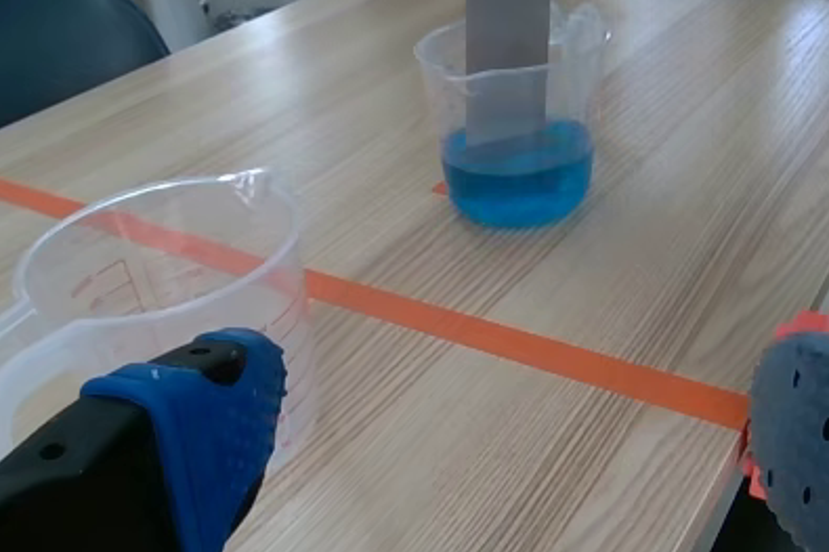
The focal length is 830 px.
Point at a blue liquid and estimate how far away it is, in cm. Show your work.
Position in the image: (519, 181)
Opposite edges: (447, 183), (591, 168)
Apparent size = √((591 − 447)² + (183 − 168)²) = 145 px
Physical size ≈ 7.4 cm
Distance from the camera = focal length × physical size ÷ apparent size = 830 × 7.4 ÷ 145 = 42.4 cm
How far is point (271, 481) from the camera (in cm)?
29.9
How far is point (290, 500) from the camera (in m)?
0.290
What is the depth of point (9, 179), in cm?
55.6
